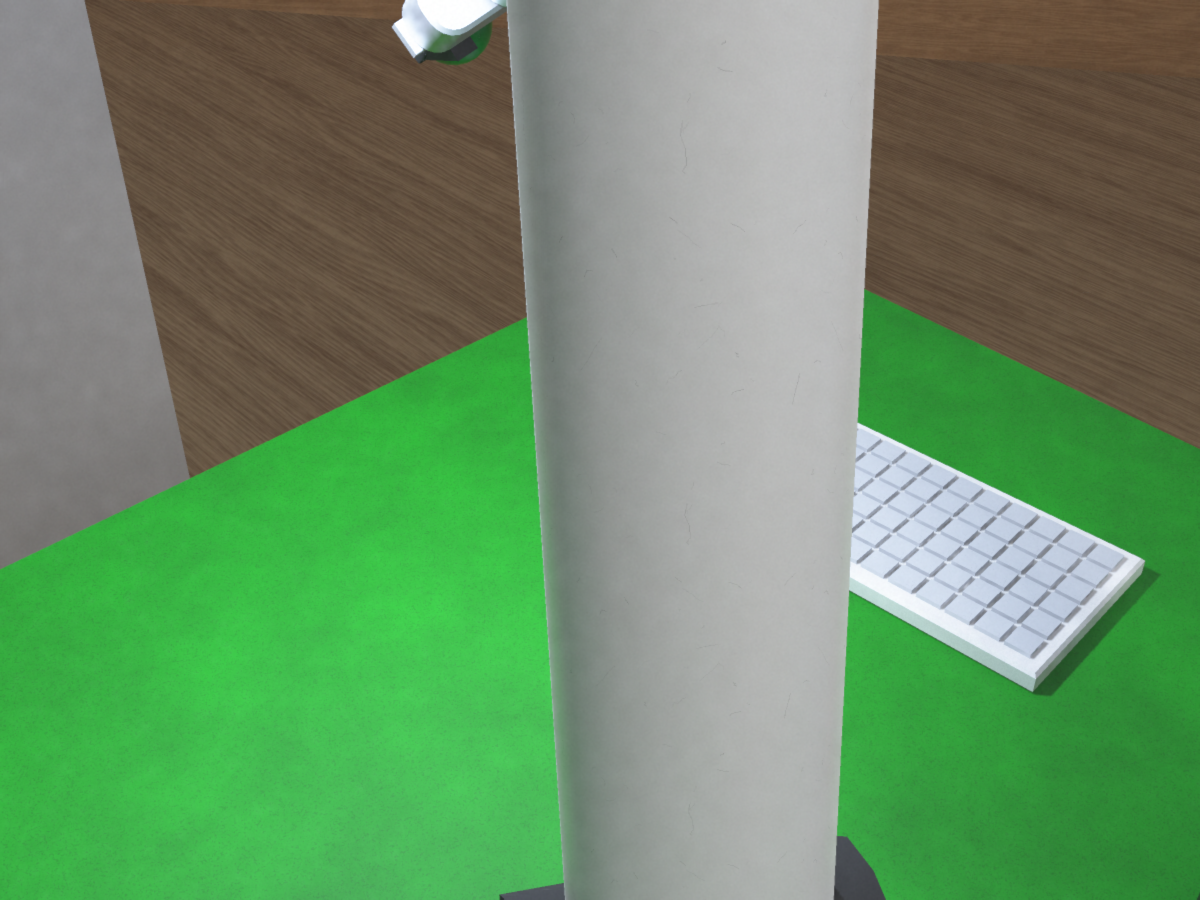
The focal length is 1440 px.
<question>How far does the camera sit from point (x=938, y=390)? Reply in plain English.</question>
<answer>Point (x=938, y=390) is at a depth of 101.6 centimeters.</answer>
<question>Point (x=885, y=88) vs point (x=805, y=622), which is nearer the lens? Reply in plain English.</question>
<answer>Measured from the camera, the closer of point (x=885, y=88) and point (x=805, y=622) is point (x=805, y=622).</answer>
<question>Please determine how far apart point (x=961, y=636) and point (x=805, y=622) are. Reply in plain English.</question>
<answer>The distance of point (x=961, y=636) from point (x=805, y=622) is about 49.6 centimeters.</answer>
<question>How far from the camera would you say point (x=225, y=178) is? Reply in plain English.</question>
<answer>Point (x=225, y=178) sits 335.6 centimeters from the camera.</answer>
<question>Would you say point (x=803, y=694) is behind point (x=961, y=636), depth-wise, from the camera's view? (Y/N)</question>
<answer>N</answer>
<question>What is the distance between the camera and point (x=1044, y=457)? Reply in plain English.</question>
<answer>The z-distance from the camera to point (x=1044, y=457) is 95.4 centimeters.</answer>
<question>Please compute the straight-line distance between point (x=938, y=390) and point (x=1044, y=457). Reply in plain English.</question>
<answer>Taking depth into account, point (x=938, y=390) and point (x=1044, y=457) are 9.6 centimeters apart.</answer>
